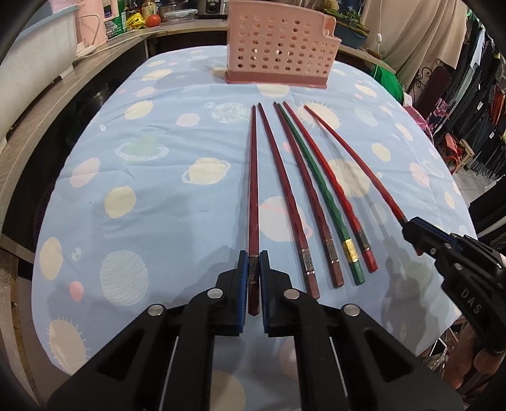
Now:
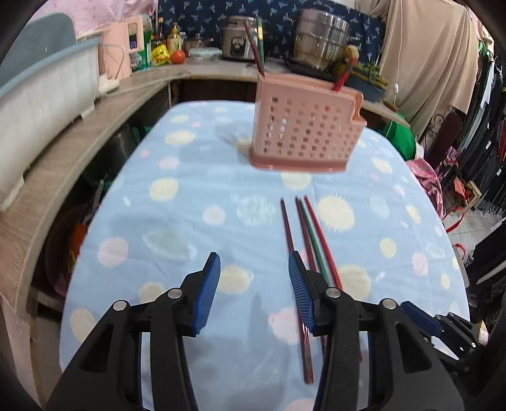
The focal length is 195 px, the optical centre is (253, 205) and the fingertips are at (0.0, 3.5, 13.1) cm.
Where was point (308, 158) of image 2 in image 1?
[284, 72]
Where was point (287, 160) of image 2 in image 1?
[263, 74]
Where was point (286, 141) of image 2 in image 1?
[260, 56]
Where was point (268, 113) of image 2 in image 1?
[239, 30]
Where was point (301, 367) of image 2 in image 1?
[301, 275]
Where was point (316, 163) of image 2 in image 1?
[293, 77]
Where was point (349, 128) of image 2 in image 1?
[323, 43]
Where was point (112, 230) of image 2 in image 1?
[86, 155]
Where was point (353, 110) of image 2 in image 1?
[324, 23]
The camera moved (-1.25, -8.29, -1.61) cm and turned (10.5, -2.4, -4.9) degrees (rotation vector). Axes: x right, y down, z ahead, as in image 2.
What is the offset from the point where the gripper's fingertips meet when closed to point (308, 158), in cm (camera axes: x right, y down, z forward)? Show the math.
Match in image 1: (284, 72)
Lens distortion: too large to triangulate
Estimated depth ~ 30.6 cm
Right of the camera ~ 9.0 cm
Down from the camera ~ -7.6 cm
Offset = (right, down, depth) - fingertips = (9.0, -7.6, 30.6) - (0.0, 3.5, 13.1) = (9.0, -11.1, 17.5) cm
Between the fingers? no
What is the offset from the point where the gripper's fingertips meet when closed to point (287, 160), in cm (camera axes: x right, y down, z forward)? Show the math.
Match in image 1: (263, 74)
Lens distortion: too large to triangulate
Estimated depth ~ 30.7 cm
Right of the camera ~ 5.5 cm
Down from the camera ~ -7.2 cm
Offset = (right, down, depth) - fingertips = (5.5, -7.2, 30.7) - (0.0, 3.5, 13.1) = (5.5, -10.7, 17.6) cm
Between the fingers? no
